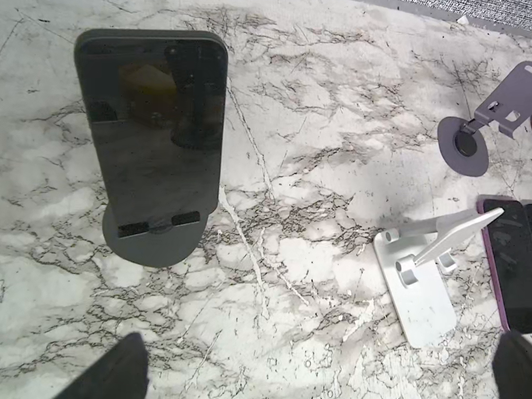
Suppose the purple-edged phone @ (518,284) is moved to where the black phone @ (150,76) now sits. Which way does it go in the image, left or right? left
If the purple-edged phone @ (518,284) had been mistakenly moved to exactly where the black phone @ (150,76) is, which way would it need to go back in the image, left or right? right
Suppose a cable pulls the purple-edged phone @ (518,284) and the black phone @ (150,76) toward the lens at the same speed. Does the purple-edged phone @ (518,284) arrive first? no
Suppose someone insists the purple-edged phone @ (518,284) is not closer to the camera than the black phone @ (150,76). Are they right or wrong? right
